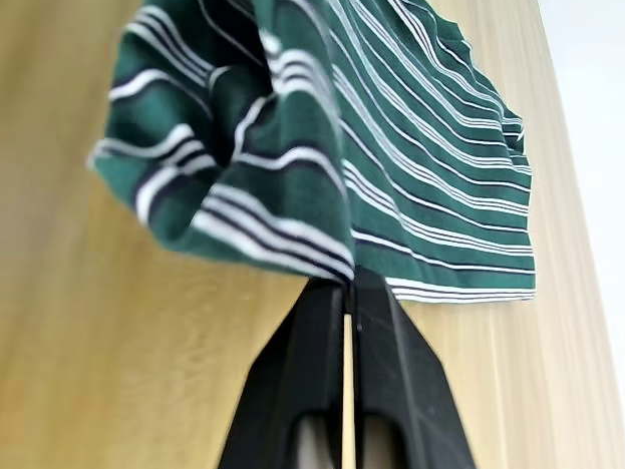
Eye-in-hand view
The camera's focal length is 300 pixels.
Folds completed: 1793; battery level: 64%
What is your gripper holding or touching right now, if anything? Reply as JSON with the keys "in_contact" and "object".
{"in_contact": true, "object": "green striped fabric"}
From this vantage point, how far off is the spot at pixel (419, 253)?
20.6cm
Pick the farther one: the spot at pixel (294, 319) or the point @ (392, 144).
the point @ (392, 144)
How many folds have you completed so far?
1793 folds
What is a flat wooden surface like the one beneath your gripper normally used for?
It is normally used for putting things on or working on.
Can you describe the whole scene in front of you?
A piece of dark green fabric with white and dark stripes lies on a light wood-grain surface, partly lifted and folded towards the camera. Two black gripper fingers reach up from the bottom of the view and meet at the fabric's edge. A plain white area is visible beyond the surface at the right.
